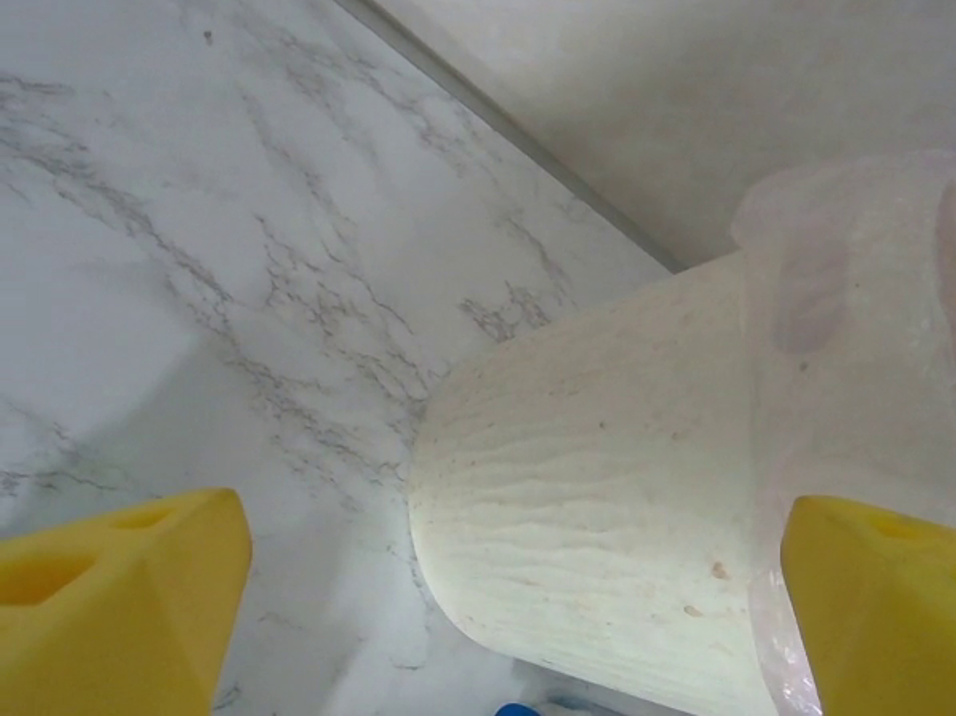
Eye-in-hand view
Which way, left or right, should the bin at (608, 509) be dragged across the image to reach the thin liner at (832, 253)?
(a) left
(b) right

b

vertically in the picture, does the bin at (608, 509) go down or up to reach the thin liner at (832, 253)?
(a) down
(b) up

b

